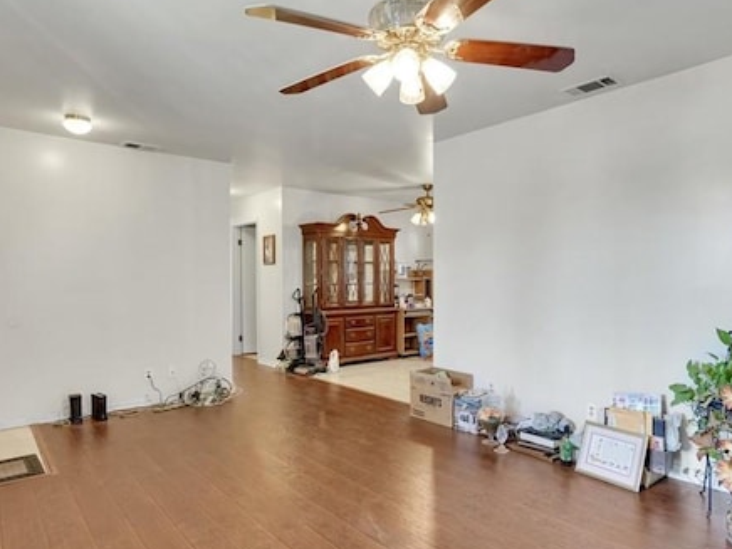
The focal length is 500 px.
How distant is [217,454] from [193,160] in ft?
11.1

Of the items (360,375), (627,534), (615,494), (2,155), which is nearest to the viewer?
(627,534)

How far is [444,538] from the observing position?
2.58 m

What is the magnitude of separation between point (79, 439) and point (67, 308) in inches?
53.1

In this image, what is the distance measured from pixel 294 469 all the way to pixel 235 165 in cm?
392

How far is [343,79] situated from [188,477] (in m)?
2.94

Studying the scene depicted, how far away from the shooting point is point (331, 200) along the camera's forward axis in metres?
8.14

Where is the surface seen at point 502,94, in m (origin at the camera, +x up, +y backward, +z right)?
(1.36, -3.76, 1.05)

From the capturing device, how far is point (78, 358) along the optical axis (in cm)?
512

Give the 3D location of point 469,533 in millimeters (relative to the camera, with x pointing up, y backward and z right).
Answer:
(-1396, -2623, 563)

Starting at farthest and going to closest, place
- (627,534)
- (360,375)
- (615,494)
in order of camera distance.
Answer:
(360,375)
(615,494)
(627,534)

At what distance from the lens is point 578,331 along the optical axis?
152 inches

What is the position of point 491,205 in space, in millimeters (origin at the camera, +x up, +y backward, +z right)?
(632, -4550, 1168)

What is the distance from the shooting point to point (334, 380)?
21.9ft

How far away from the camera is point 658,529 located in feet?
8.49

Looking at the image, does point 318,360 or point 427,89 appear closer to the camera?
point 427,89

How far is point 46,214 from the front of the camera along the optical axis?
16.4 ft

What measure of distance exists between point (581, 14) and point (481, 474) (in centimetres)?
291

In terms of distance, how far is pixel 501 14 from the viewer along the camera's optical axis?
259cm

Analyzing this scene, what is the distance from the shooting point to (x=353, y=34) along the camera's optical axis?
204 cm

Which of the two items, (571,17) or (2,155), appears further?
(2,155)

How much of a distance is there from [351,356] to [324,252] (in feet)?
5.50

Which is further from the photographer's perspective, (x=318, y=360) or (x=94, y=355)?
(x=318, y=360)
